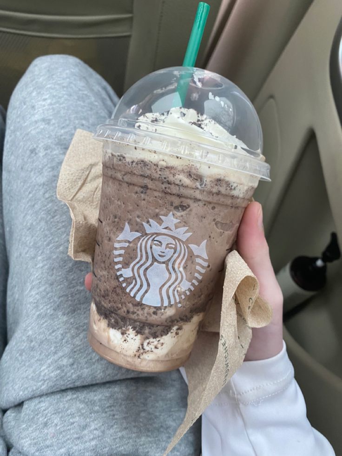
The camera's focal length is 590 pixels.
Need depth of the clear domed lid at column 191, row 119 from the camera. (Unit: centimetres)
32.9
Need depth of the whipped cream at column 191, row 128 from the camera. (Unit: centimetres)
31.9
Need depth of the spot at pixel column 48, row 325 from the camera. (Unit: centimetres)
40.1
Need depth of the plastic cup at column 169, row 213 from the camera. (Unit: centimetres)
31.8
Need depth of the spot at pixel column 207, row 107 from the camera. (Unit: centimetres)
34.1
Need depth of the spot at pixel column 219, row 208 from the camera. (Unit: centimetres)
32.4
